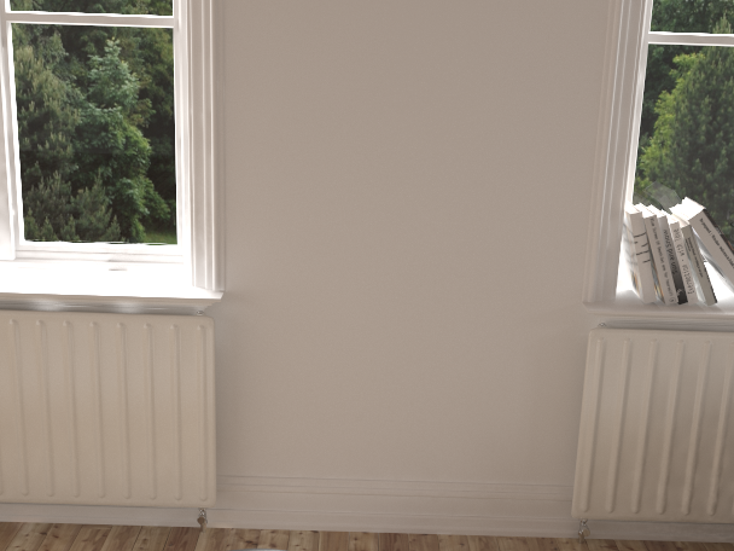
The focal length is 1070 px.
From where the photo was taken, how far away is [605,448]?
9.15ft

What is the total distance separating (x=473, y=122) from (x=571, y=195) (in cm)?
31

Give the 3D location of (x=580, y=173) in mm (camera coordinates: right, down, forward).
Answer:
(533, -254, 2698)

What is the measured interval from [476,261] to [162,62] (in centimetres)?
97

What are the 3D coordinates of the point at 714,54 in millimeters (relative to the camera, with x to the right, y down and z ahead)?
(907, -574, 2837)

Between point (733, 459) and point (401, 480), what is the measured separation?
34.6 inches

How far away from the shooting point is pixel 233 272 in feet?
9.05

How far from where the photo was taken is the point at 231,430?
2.86 m

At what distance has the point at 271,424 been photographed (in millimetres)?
2856

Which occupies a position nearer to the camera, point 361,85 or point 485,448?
point 361,85

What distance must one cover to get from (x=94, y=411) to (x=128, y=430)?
100 mm

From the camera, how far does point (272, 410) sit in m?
2.85

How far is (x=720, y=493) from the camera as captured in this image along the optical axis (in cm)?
282

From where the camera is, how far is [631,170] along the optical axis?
2.89 m

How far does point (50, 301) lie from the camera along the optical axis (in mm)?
2730

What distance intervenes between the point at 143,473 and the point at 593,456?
1188 mm

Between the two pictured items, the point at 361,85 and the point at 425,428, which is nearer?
the point at 361,85

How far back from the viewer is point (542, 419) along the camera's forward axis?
9.36 feet

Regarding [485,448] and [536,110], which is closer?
[536,110]

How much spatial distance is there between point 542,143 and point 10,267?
147 cm

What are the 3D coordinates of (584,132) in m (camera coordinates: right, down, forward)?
(0.54, -0.35, 2.68)
